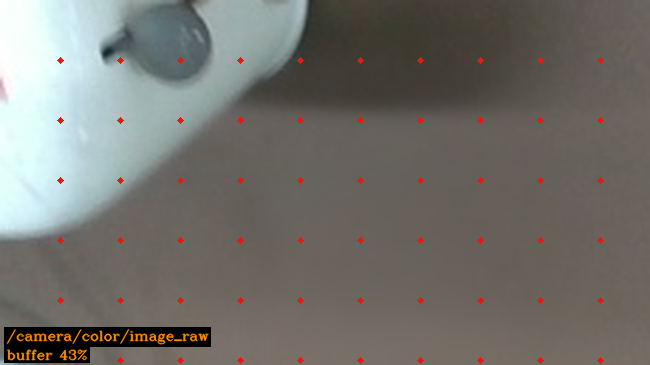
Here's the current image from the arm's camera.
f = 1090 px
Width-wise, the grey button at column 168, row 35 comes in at 2.4 centimetres.
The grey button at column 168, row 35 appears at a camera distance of 29.7 centimetres.
